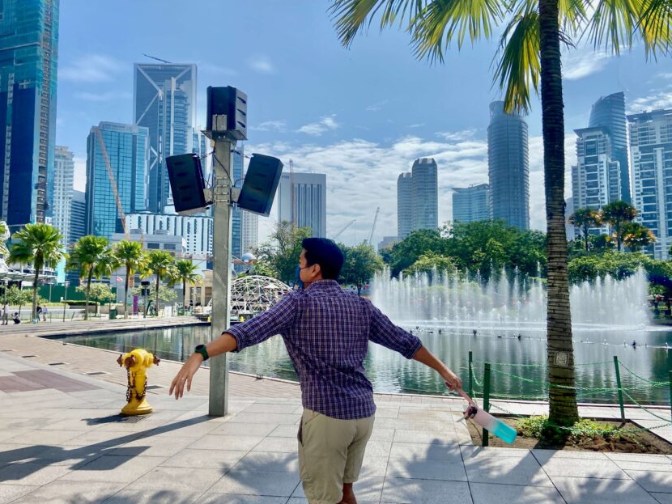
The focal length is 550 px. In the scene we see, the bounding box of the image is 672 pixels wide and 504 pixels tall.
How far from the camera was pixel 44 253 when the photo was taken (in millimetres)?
38782

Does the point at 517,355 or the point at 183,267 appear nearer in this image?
the point at 517,355

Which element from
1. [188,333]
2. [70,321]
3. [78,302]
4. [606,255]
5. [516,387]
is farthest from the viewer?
[78,302]

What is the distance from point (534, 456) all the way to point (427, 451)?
1.14m

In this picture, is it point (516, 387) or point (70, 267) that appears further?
point (70, 267)

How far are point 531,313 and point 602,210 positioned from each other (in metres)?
28.1

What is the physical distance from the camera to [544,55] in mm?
7734

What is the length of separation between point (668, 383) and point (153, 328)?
112ft

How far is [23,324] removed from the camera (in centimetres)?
3576

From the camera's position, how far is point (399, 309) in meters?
49.1

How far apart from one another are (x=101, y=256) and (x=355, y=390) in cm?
4746

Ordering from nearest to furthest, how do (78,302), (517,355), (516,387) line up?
(516,387) → (517,355) → (78,302)

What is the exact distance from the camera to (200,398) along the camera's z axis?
9.45 meters

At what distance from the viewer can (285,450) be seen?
6.13m

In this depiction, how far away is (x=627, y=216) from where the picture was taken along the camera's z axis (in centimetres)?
6813

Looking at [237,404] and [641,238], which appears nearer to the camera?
[237,404]

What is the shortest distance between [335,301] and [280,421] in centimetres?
526

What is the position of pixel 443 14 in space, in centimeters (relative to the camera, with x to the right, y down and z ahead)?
(174, -385, 890)

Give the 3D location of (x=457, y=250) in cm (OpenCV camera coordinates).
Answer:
(1525, -21, 6955)

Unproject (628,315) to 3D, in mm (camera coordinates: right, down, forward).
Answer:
(21579, 4652, 41427)

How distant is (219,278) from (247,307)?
59.4 m

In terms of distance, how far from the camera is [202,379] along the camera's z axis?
1344cm

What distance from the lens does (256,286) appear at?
6862 centimetres
